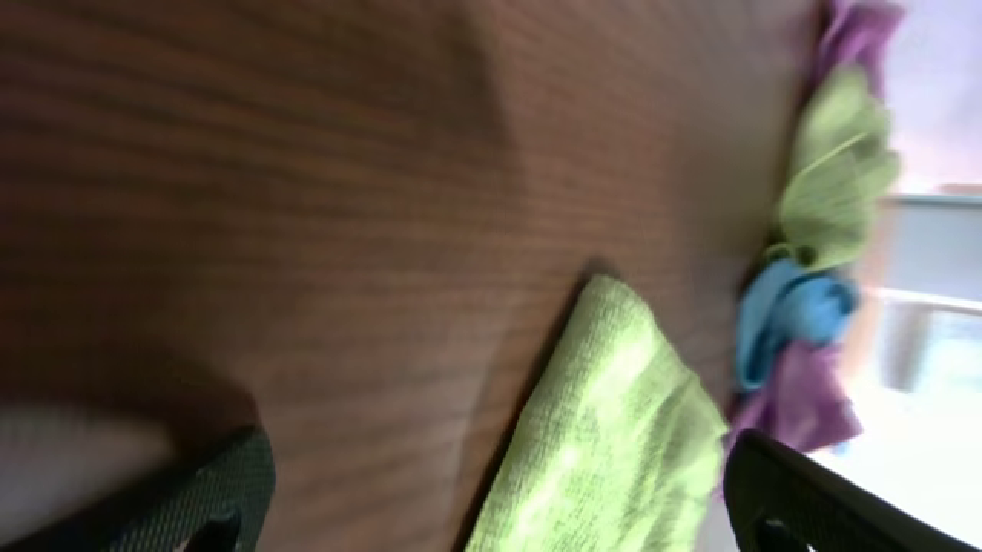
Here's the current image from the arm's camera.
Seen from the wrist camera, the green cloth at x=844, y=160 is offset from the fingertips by 29 cm to the right.
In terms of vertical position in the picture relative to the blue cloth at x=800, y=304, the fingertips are further down.
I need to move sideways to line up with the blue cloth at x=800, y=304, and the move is 27 cm to the right.
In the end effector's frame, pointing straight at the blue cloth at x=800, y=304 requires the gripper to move down.
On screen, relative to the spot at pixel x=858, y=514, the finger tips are higher.
